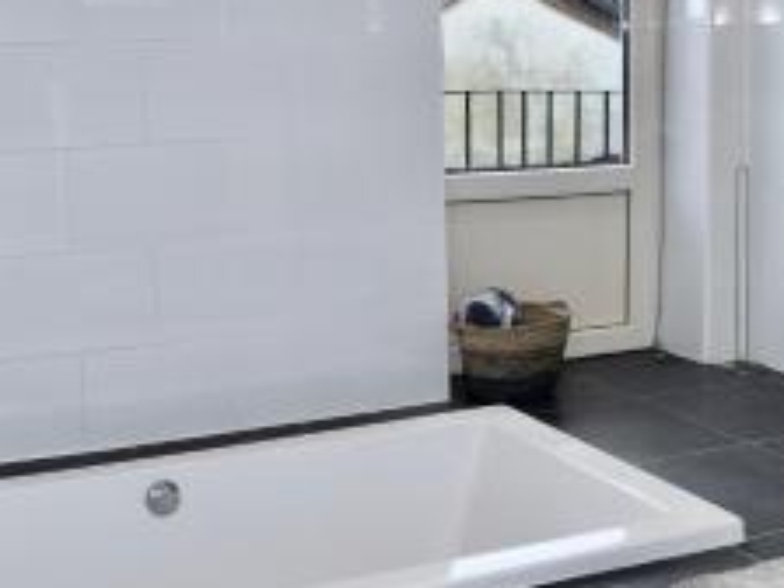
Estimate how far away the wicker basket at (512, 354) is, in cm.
313.5
